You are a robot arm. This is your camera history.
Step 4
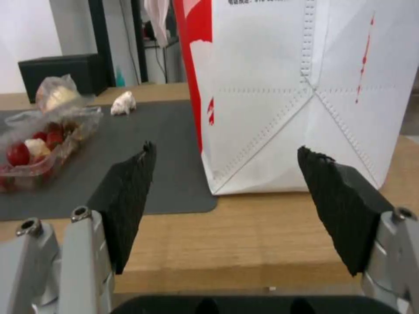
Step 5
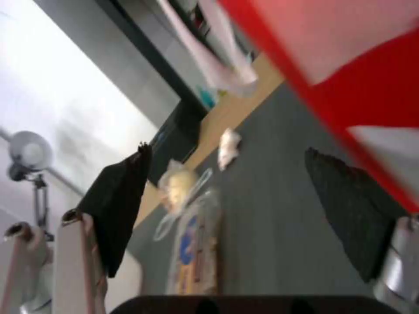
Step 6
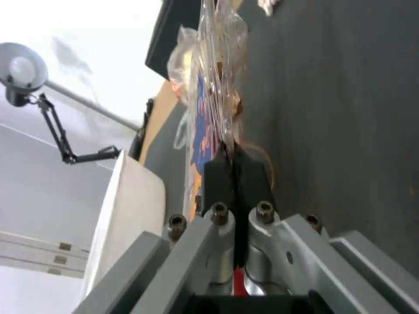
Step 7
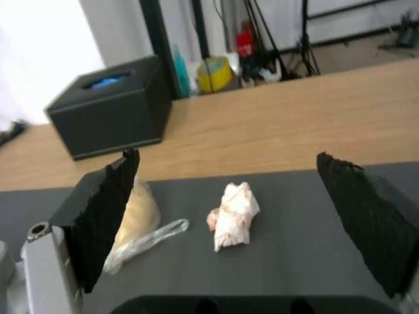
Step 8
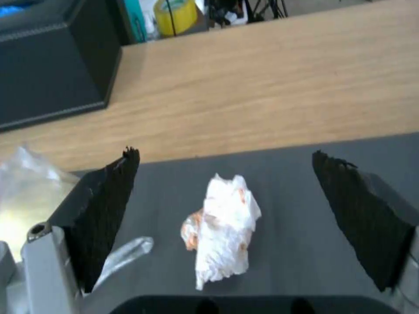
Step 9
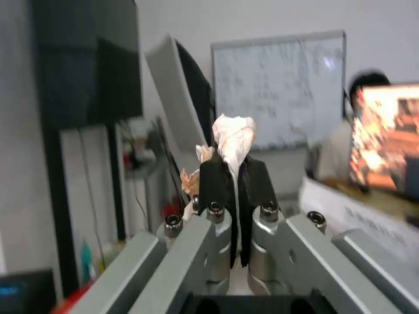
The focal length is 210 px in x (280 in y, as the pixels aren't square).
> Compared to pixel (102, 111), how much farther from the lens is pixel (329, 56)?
Around 1.748 meters.
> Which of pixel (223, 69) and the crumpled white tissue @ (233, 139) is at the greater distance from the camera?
Pixel (223, 69).
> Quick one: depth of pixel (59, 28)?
Around 0.672 meters.
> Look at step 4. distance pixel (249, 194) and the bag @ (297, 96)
Around 0.104 meters.
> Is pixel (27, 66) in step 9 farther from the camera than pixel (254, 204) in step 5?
Yep.
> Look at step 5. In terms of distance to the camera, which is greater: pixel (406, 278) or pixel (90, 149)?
Pixel (90, 149).
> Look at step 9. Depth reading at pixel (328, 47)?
Around 2.667 meters.
